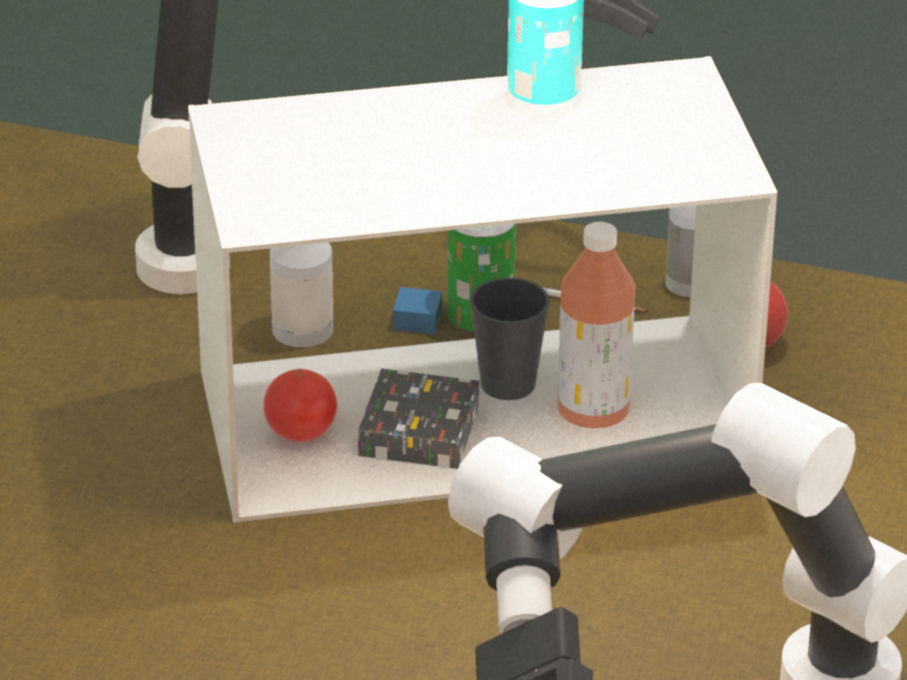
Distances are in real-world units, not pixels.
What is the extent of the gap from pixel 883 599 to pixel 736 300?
0.435 m

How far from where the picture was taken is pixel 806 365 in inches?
125.35

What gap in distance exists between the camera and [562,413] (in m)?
3.103

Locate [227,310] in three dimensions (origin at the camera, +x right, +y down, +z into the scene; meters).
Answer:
(-0.196, -0.026, 2.844)

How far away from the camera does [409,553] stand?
2.947m

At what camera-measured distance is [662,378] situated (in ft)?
10.355

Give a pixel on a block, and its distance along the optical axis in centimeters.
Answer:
(417, 310), 321.3 centimeters

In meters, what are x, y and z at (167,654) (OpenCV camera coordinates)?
(-0.247, 0.272, 2.834)

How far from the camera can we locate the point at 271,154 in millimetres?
2926

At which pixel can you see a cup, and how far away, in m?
(508,335), 3.069 m

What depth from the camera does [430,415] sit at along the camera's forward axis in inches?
120.23

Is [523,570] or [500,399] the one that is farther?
[500,399]

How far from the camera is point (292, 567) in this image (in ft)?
9.617

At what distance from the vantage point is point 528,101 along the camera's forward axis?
297.0cm

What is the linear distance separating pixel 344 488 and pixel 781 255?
5.167 feet

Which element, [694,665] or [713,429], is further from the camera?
[694,665]

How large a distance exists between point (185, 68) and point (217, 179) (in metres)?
0.276

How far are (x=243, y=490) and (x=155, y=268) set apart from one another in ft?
1.114

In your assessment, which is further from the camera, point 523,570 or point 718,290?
point 718,290
